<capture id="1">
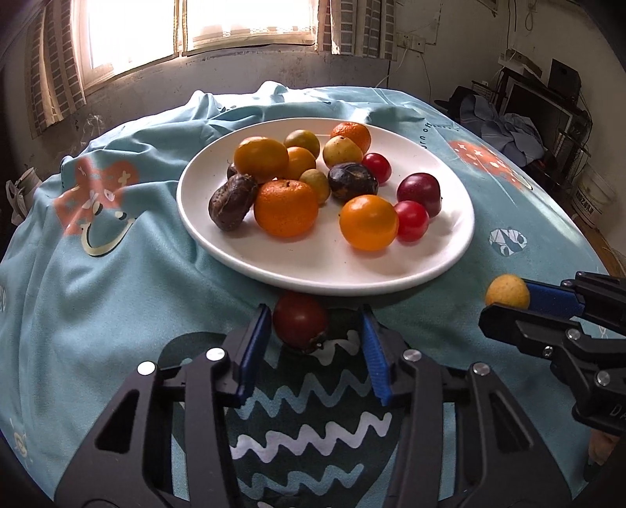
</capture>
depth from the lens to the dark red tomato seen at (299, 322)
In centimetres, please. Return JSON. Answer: {"answer_cm": 11.3}
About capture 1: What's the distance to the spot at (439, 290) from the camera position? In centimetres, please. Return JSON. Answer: {"answer_cm": 13.8}
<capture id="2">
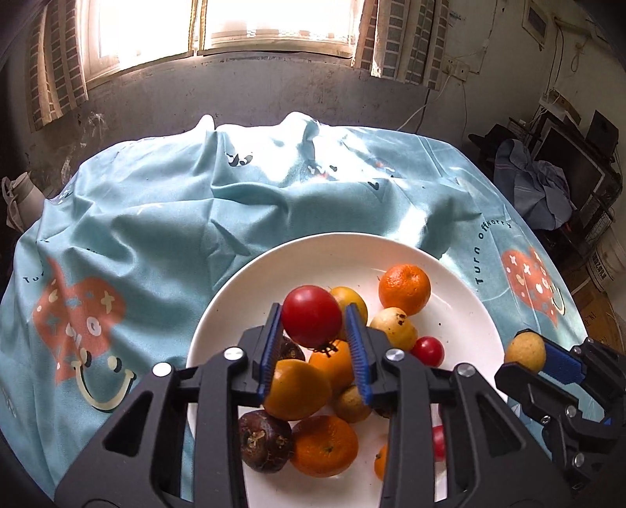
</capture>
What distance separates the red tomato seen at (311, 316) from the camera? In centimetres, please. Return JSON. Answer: {"answer_cm": 10.2}
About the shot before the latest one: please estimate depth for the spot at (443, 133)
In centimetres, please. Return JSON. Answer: {"answer_cm": 33.7}
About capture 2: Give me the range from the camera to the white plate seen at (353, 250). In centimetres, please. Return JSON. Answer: {"answer_cm": 21.8}
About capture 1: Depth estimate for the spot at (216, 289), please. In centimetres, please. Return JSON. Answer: {"answer_cm": 12.4}
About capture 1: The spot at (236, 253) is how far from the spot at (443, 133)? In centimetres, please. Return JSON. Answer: {"answer_cm": 38.9}
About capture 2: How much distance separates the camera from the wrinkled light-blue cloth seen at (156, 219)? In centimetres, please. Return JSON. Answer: {"answer_cm": 19.3}
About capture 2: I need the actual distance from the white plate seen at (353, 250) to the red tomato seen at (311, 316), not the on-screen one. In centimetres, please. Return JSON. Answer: {"answer_cm": 12.5}
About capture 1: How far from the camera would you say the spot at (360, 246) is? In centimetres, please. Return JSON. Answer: {"answer_cm": 15.2}
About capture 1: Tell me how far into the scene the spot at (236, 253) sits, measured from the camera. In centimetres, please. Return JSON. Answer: {"answer_cm": 14.7}
